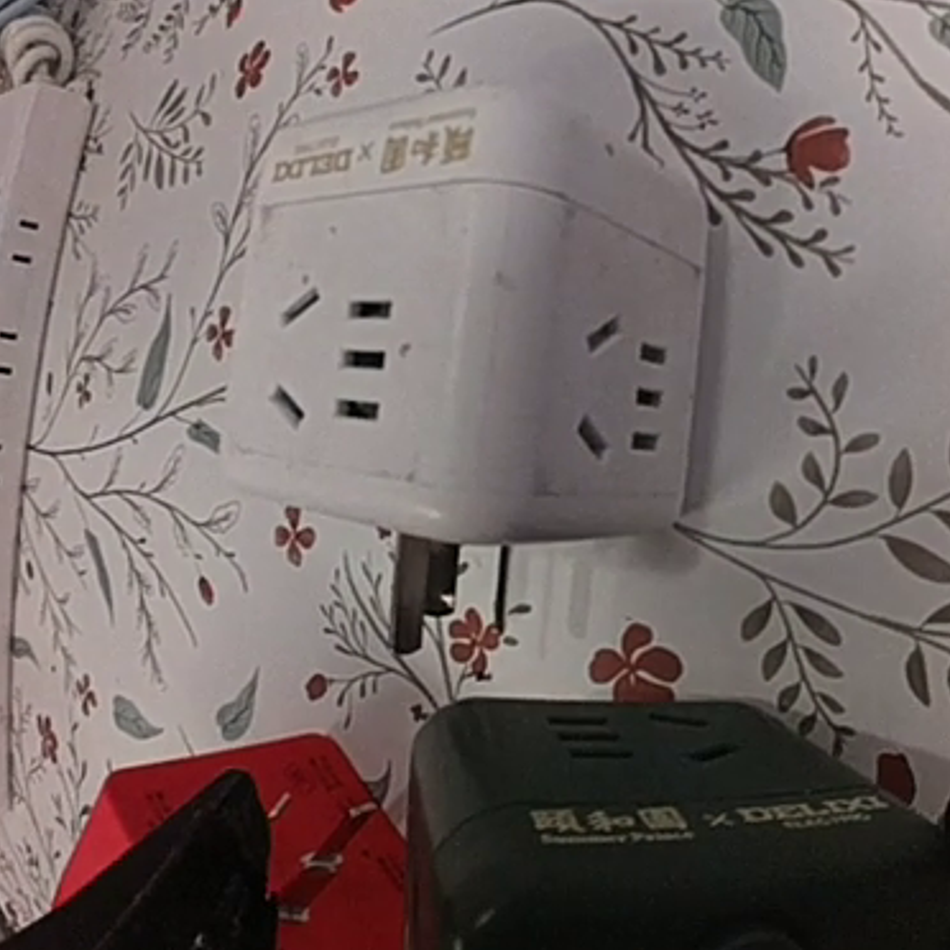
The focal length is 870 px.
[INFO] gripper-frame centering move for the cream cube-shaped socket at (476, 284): 1.5 centimetres to the left, then 5.4 centimetres up
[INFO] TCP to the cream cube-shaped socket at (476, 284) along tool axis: 3.2 centimetres
